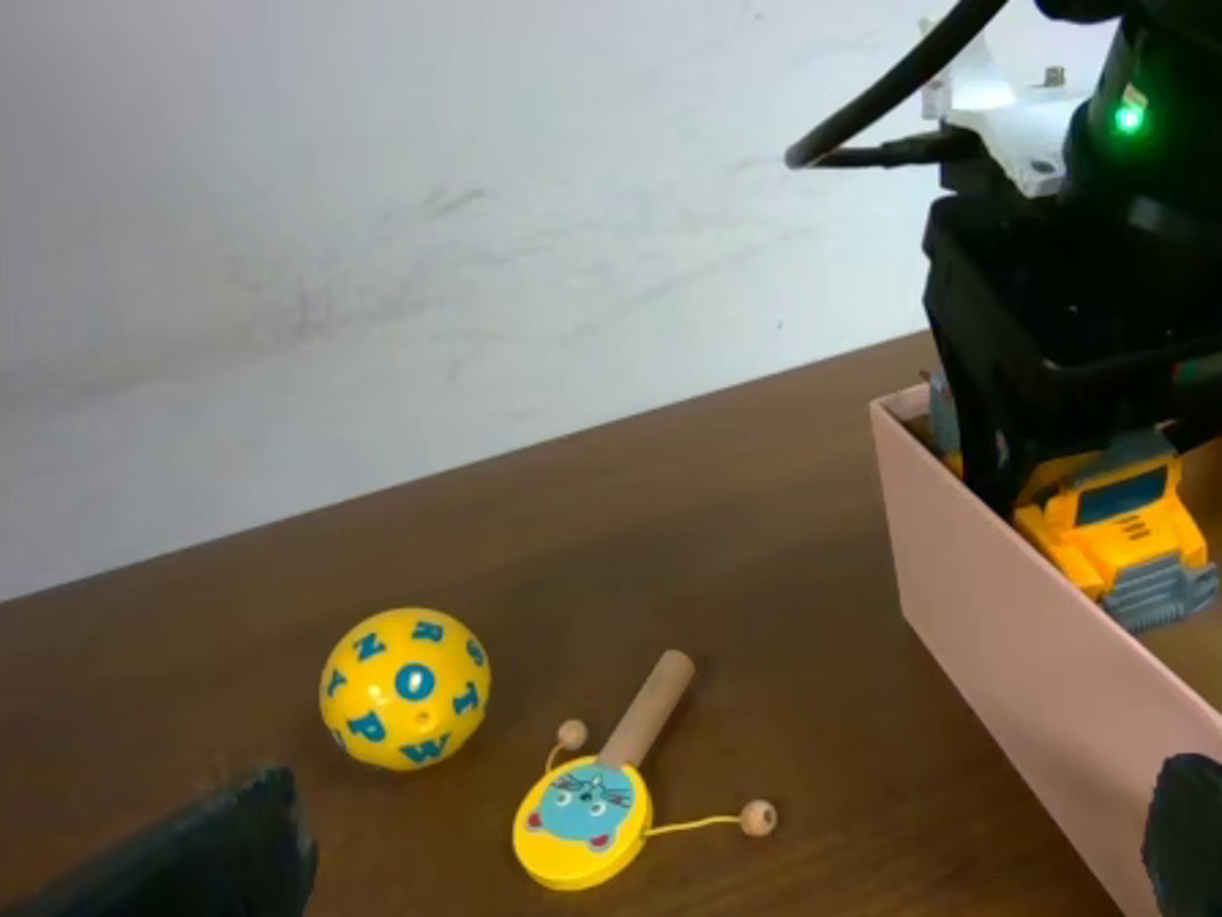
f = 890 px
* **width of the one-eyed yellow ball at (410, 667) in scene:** 62 mm.
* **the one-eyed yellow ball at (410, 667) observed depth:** 331 mm.
